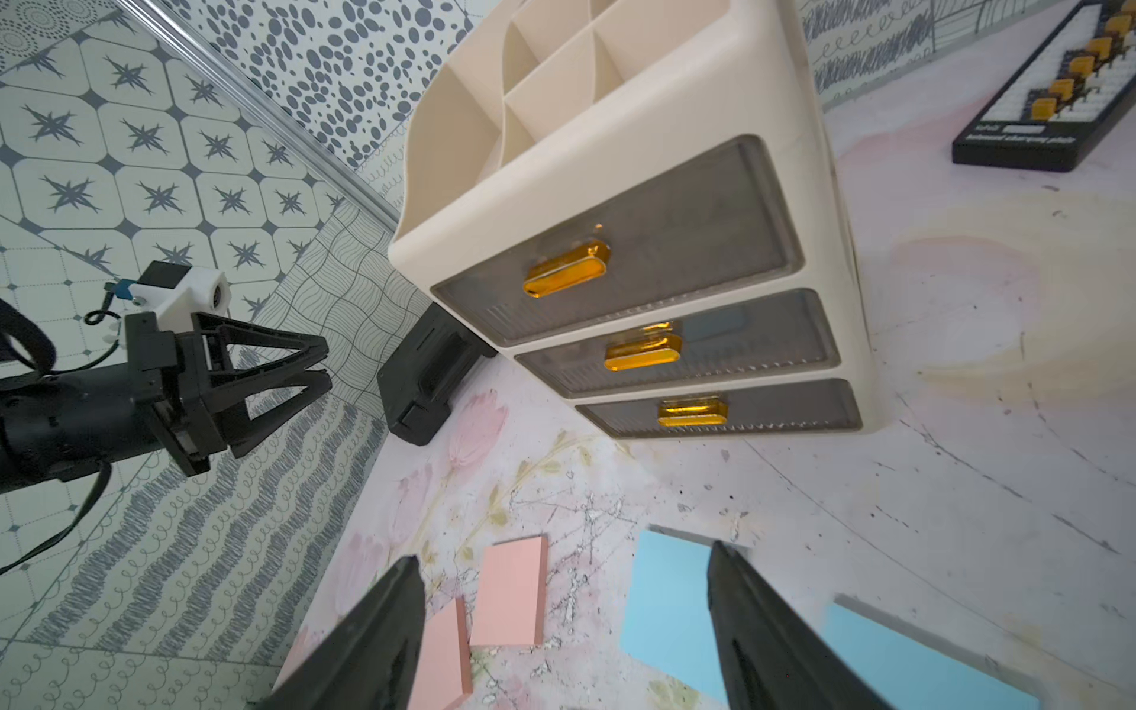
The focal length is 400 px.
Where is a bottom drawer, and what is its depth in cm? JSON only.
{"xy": [814, 405], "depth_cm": 23.9}
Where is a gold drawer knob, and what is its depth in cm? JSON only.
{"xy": [581, 264], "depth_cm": 18.0}
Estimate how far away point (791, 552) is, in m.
0.253
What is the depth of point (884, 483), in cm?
24.2
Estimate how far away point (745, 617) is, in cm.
7.7
